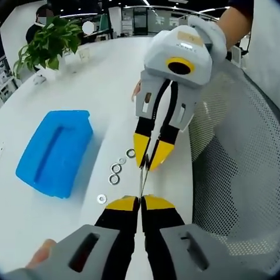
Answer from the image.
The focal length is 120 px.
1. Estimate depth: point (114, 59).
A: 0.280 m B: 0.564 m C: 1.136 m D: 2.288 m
B
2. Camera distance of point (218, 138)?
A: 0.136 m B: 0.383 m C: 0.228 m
C
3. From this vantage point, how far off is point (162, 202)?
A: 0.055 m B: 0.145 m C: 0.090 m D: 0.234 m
C
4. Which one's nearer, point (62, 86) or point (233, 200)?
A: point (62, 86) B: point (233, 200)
B
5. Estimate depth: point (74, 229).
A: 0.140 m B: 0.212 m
A
